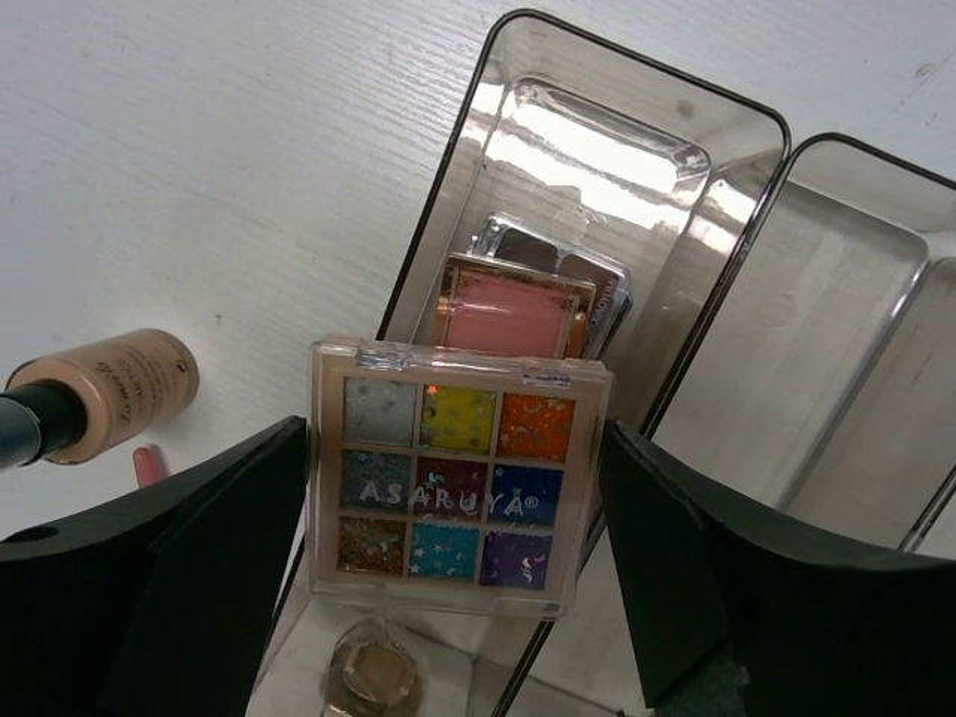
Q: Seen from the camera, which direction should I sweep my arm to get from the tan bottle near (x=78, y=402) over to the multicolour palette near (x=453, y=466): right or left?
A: right
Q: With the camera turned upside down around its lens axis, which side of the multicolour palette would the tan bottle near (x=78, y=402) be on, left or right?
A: right
